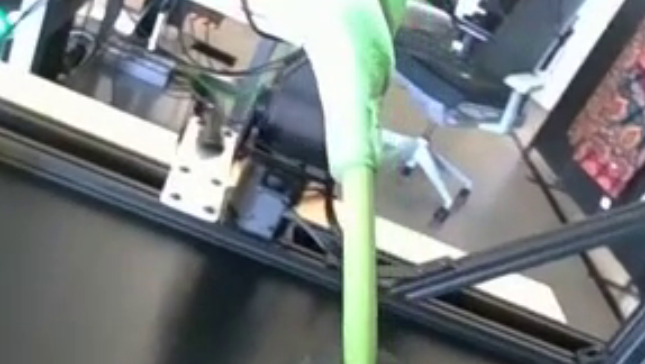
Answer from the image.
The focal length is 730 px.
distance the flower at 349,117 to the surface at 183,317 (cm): 42
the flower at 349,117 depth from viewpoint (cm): 11
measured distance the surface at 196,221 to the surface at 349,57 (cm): 50
